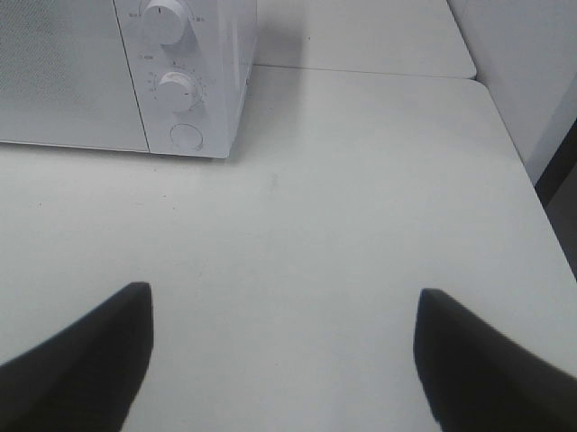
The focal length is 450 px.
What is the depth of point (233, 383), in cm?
35.8
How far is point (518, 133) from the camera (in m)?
0.574
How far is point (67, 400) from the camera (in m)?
0.072
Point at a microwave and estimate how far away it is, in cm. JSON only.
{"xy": [129, 76], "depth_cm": 44.4}
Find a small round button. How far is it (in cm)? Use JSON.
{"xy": [185, 135], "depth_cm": 49.5}
